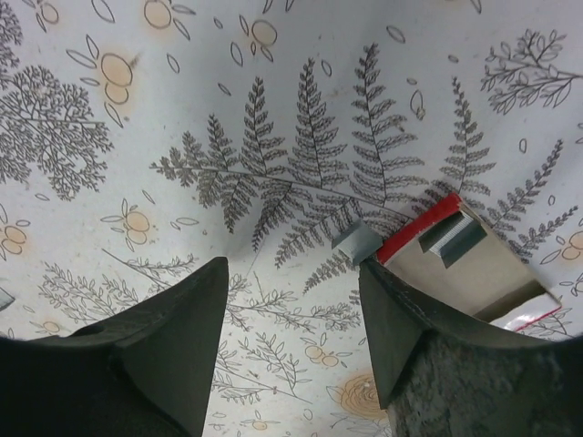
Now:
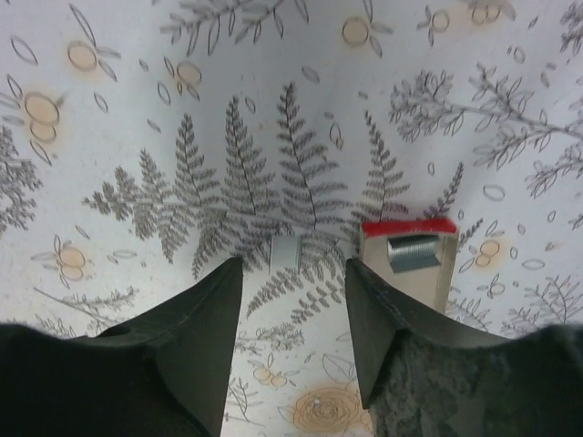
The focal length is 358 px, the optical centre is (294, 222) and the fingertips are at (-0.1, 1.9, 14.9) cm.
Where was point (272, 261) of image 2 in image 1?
[335, 238]
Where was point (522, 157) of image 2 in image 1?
out of view
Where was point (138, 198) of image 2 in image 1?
[203, 165]
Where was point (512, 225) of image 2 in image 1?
out of view
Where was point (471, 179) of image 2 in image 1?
[569, 160]
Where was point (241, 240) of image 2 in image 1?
[305, 214]
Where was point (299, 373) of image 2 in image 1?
[351, 355]
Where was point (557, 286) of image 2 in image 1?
out of view
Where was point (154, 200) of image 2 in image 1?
[219, 168]
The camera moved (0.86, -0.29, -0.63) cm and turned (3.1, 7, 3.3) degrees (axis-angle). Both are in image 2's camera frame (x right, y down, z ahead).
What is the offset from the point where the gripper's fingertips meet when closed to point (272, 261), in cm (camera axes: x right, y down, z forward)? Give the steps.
Match in image 1: (335, 238)
Lens distortion: small
Corrected for the turn = (335, 238) rotated by (-3.1, -7, -3.3) degrees = (293, 256)
Disparity in x = 293 - 272 = 21 px
Pixels from centre = 293 - 294 = -1 px
Depth = (focal length · move right - pixels from centre · move ahead) / disparity = (358 · 0.86 - (-1) · (-0.63)) / 21 = (307.88 - 0.63) / 21 = 307.25 / 21 = 14.6 cm
Right of the camera = (x - centre x) · depth / focal length = (272 - 294) · 14.6 / 358 = -0.9 cm
Down from the camera = (y - centre y) · depth / focal length = (261 - 222) · 14.6 / 358 = 1.6 cm
From the fingertips = (right, down, depth) - fingertips = (-0.9, 1.6, 14.6) - (-0.1, 1.9, 14.9) = (-0.8, -0.3, -0.3) cm
If I closed now, would that point be between the fingertips? yes
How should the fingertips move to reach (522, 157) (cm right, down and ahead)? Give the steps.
Match in image 1: out of view, so can't triangulate
Depth by eye ≈ 13.6 cm
Right of the camera = (x - centre x) · depth / focal length = (522 - 294) · 13.6 / 358 = 8.7 cm
Down from the camera = (y - centre y) · depth / focal length = (157 - 222) · 13.6 / 358 = -2.5 cm
From the fingertips = (right, down, depth) - fingertips = (8.7, -2.5, 13.6) - (-0.1, 1.9, 14.9) = (8.8, -4.4, -1.3) cm
If I closed now, would that point be between the fingertips? no
